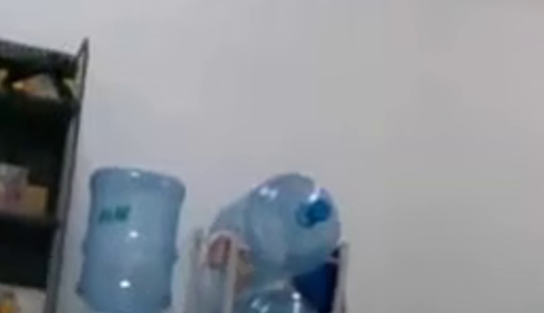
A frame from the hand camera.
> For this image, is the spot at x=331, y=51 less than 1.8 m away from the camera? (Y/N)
N
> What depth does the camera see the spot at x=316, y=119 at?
~2.44 m
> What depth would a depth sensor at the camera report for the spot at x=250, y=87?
~2.35 m
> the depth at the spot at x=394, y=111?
~2.57 m
